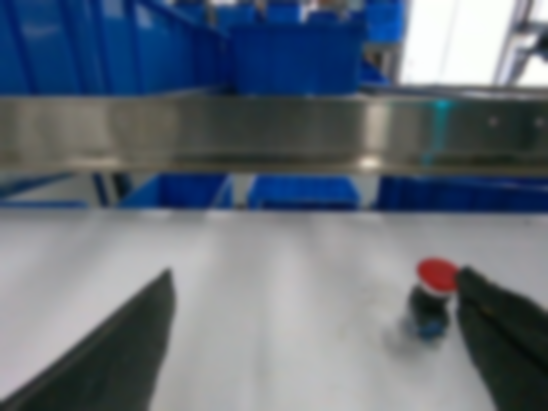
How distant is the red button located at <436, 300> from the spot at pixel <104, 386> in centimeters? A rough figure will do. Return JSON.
{"value_cm": 28}
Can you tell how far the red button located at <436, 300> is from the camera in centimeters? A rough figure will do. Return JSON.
{"value_cm": 29}
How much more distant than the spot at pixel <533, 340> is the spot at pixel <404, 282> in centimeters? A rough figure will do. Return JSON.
{"value_cm": 32}
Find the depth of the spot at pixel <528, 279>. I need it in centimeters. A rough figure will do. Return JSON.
{"value_cm": 40}
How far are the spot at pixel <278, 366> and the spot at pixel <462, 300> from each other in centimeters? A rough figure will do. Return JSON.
{"value_cm": 24}
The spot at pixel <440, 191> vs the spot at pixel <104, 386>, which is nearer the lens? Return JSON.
{"value": "spot at pixel <104, 386>"}
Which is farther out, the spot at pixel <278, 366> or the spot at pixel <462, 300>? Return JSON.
{"value": "spot at pixel <278, 366>"}
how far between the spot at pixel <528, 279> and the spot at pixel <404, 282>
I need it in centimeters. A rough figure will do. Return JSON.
{"value_cm": 15}
